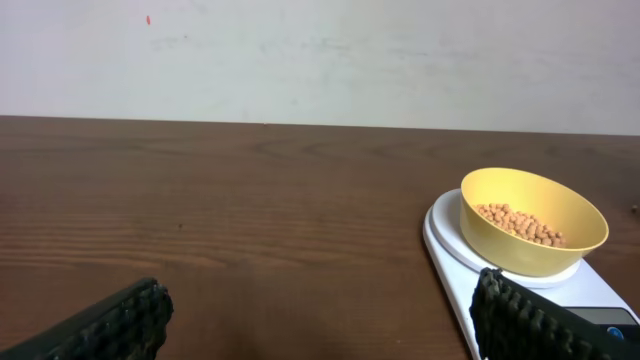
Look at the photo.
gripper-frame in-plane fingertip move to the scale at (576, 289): Right by 227 millimetres, down by 142 millimetres
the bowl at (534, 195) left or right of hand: Right
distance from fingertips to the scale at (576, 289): 305 millimetres
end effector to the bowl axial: 224 millimetres
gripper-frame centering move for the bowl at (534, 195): Right by 220 millimetres, down by 89 millimetres
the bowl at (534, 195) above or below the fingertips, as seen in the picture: Above
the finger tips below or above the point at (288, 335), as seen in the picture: Above
